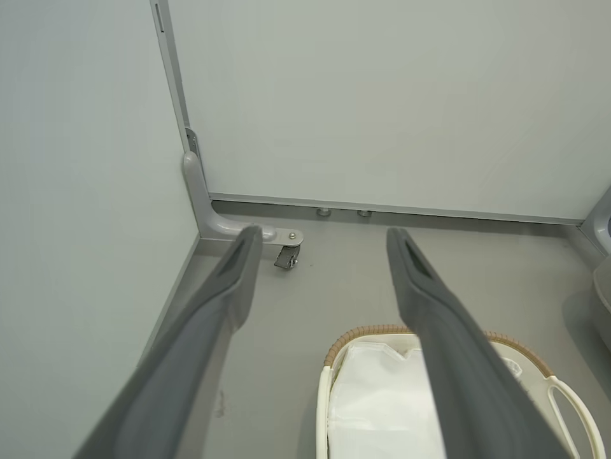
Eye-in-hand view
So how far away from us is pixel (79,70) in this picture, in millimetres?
280

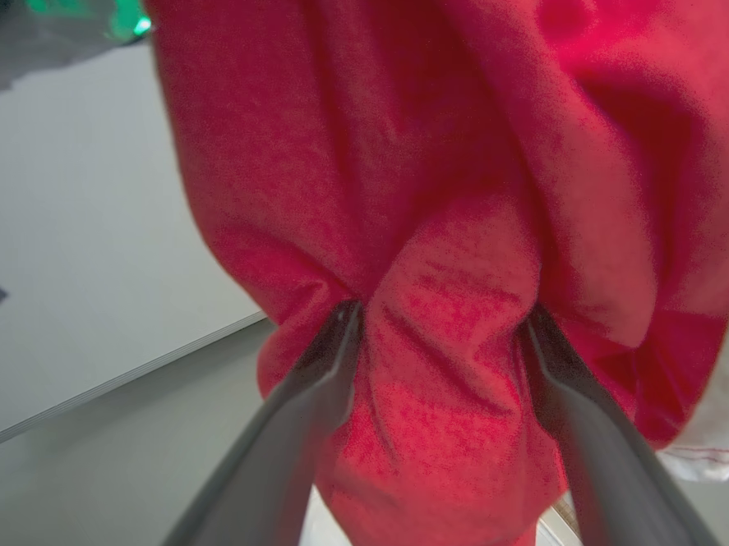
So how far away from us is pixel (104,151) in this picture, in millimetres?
412

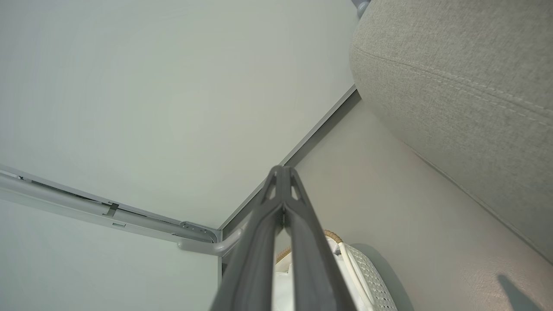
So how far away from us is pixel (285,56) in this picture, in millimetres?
579

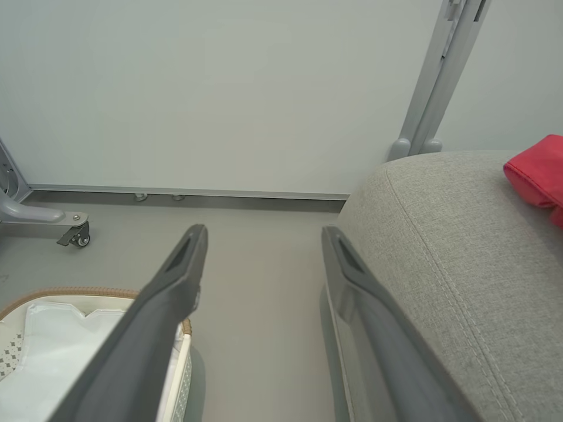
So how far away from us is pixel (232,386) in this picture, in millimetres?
462

